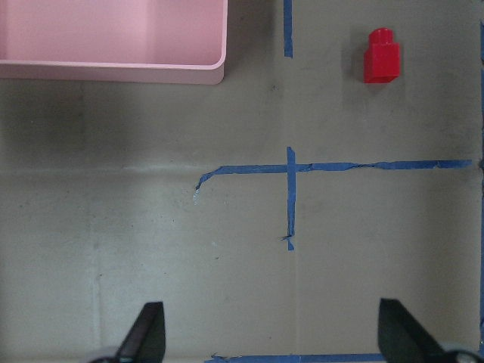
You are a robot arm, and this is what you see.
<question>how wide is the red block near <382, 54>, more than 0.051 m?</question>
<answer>No.</answer>
